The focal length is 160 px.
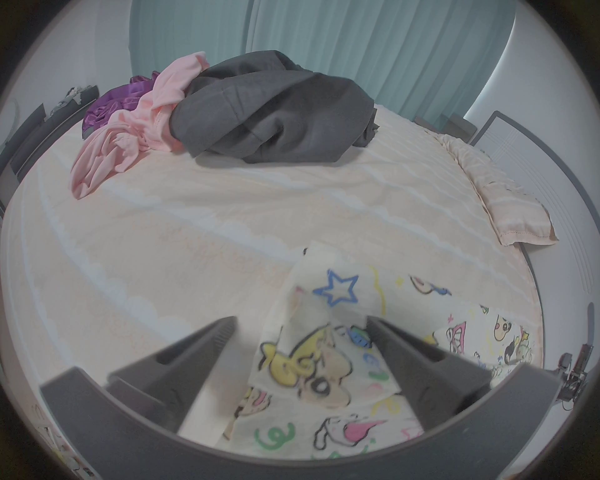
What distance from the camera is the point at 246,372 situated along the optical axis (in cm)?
7.3

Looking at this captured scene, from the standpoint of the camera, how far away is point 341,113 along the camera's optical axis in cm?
15.0

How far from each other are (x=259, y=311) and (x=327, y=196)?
11.8 centimetres

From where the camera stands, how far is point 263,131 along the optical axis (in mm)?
125

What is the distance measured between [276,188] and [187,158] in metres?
0.11

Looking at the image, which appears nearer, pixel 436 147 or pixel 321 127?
pixel 321 127

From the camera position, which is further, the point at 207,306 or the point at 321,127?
the point at 321,127

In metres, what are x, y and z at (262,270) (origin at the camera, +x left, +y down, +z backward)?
(0.025, 0.021, -0.106)

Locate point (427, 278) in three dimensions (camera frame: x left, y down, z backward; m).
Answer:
(-0.127, 0.039, -0.131)

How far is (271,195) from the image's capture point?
14.1 centimetres

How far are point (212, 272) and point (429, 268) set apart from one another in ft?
0.65

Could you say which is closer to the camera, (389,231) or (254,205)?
(254,205)

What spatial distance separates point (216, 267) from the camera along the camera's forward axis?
100 millimetres

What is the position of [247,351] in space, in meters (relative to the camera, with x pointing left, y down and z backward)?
(0.030, 0.064, -0.079)

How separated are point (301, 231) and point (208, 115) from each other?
0.13 metres

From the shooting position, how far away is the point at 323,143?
0.16 metres

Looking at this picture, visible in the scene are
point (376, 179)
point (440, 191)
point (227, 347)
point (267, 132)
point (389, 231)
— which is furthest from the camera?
point (440, 191)

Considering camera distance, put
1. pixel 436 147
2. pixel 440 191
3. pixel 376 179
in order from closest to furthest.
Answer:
pixel 376 179
pixel 440 191
pixel 436 147

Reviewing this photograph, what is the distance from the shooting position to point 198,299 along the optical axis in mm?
87

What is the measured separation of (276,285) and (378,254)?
91mm

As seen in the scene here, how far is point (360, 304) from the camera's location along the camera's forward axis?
0.299ft

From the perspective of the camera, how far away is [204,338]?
6.4 cm

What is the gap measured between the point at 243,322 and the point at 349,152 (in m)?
0.25
